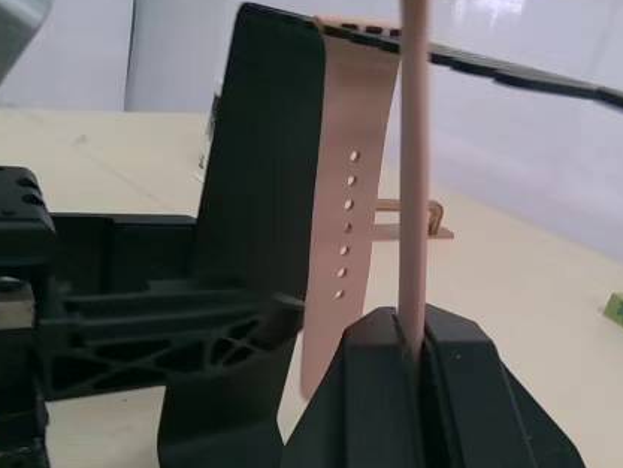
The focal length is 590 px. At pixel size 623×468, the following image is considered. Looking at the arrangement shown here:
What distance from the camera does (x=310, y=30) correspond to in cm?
14.0

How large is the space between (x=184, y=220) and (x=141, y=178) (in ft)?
1.26

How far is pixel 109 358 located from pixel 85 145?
0.50 meters

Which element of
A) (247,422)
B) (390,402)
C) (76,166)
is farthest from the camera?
(76,166)

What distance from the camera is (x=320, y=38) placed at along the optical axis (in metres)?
0.14

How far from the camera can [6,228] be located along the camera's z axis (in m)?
0.12

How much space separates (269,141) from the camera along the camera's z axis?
0.493ft

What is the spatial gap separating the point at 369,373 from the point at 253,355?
0.302 feet

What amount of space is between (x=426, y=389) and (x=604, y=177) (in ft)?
2.59

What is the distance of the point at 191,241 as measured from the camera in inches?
6.40

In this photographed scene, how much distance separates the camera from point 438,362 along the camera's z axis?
0.07 meters

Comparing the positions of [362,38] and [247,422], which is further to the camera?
[247,422]

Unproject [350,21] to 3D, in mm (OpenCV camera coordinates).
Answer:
(9, -48, 135)

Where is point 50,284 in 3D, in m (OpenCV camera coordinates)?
(-0.055, 0.011, 0.126)

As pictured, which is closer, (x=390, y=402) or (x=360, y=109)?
(x=390, y=402)

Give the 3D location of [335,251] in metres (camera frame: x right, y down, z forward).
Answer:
(0.006, 0.004, 0.146)

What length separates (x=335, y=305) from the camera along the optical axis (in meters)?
0.15

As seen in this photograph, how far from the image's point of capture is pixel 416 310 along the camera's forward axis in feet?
0.26

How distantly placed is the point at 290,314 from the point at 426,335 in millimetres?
83

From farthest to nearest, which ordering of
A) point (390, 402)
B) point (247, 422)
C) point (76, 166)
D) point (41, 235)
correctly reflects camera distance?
point (76, 166) → point (247, 422) → point (41, 235) → point (390, 402)

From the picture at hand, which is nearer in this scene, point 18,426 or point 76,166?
point 18,426

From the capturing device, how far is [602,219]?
2.520ft

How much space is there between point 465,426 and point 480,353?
12mm
